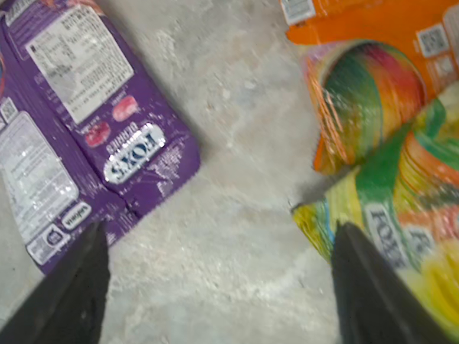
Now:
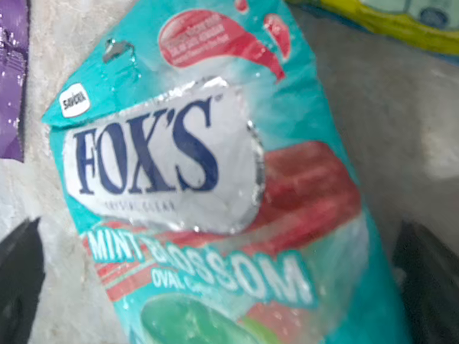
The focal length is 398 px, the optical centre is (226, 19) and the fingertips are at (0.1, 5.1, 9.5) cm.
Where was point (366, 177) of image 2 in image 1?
out of view
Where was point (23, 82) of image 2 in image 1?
[118, 235]
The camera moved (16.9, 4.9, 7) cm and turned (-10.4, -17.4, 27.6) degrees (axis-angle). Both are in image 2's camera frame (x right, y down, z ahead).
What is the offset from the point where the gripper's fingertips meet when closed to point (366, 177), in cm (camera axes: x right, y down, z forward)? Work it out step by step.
Same point in image 1: out of view, so can't triangulate
Estimated depth ~ 10.3 cm
Right of the camera ~ 3.6 cm
Down from the camera ~ 3.8 cm
From the fingertips = (right, down, depth) - fingertips = (3.6, 3.8, 10.3) - (0.1, 5.1, 9.5) = (3.5, -1.3, 0.8) cm
Between the fingers? maybe
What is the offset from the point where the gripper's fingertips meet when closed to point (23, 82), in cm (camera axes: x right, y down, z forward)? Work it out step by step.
Same point in image 1: (118, 235)
Lens distortion: small
With the camera's turn undone = (118, 235) rotated by (10.4, 17.4, -27.6) degrees = (327, 147)
Shift in x = 327 - 23 = 304 px
Pixels from centre = 327 - 226 = 101 px
Depth = (focal length * move right - pixels from centre * move ahead) / shift = (398 * 16.9 - 101 * 7) / 304 = (6726.2 - 707) / 304 = 6019.2 / 304 = 19.8 cm
Right of the camera = (x - centre x) * depth / focal length = (23 - 226) * 19.8 / 398 = -10.1 cm
Down from the camera = (y - centre y) * depth / focal length = (82 - 19) * 19.8 / 398 = 3.1 cm
From the fingertips = (right, down, depth) - fingertips = (-10.1, 3.1, 19.8) - (0.1, 5.1, 9.5) = (-10.2, -2.0, 10.3) cm
Between the fingers? no
